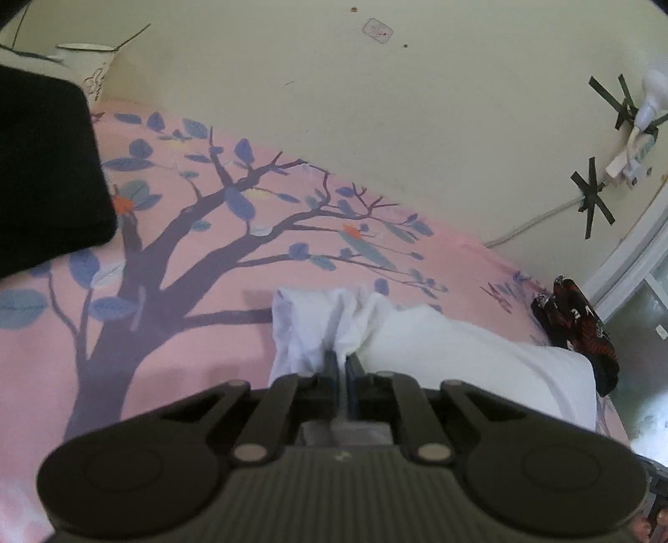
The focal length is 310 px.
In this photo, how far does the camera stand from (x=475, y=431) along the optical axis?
6.6 cm

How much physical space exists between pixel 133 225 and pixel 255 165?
0.651 ft

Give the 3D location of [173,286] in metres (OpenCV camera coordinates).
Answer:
(-0.096, -0.001, 0.159)

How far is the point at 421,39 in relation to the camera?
28.5 centimetres

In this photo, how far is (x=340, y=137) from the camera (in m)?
0.375

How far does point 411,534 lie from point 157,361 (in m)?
0.131

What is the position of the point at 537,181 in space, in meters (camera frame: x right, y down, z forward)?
(0.336, -0.185, 0.438)

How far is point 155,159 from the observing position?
238mm

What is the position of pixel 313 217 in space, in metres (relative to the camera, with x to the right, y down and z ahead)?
(-0.029, -0.071, 0.310)

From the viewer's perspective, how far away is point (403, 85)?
1.081ft

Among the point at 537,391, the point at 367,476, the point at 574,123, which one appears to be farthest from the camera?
the point at 574,123

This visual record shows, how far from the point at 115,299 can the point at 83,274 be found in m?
0.027

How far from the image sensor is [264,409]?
3.01 inches

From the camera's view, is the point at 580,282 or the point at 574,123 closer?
the point at 574,123

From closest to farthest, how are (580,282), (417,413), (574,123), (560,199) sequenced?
(417,413), (574,123), (560,199), (580,282)

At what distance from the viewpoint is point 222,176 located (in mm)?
279

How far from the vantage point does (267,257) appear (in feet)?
0.734

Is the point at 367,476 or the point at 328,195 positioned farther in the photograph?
the point at 328,195

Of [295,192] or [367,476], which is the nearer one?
[367,476]

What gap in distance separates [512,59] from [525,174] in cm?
19.7

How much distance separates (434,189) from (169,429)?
0.458m

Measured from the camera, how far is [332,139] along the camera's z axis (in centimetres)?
37.6

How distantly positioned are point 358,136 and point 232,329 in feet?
1.044
